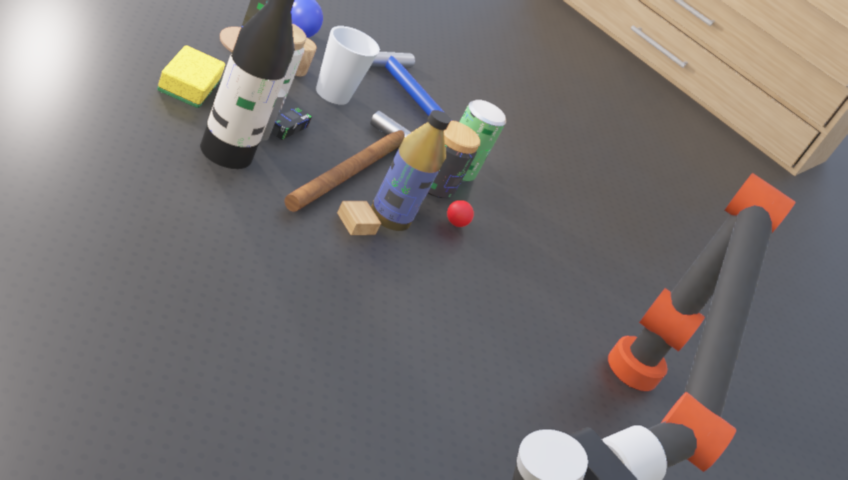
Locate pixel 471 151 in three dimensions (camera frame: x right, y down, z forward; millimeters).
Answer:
(72, -135, 1459)

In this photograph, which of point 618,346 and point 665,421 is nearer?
point 665,421

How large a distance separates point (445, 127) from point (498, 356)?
0.318 m

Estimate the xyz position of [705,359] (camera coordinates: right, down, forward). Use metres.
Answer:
(0.322, 0.137, 1.095)

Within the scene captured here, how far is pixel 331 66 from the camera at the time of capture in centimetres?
155.7

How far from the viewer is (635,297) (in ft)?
4.994

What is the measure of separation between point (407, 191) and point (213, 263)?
12.09 inches

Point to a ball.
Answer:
(460, 213)

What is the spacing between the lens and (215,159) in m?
1.326

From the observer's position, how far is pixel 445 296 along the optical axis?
1.315 m

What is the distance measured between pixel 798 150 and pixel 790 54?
220 mm

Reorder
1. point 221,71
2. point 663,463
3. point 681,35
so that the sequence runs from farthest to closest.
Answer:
point 681,35
point 221,71
point 663,463

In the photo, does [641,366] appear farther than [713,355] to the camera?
Yes

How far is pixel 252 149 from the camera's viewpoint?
4.374ft

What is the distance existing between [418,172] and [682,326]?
0.411 meters

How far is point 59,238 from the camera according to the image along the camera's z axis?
43.10 inches

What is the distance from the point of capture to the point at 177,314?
3.545ft

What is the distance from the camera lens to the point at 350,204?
1351mm

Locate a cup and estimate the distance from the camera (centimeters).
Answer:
[345, 64], 154.5 centimeters
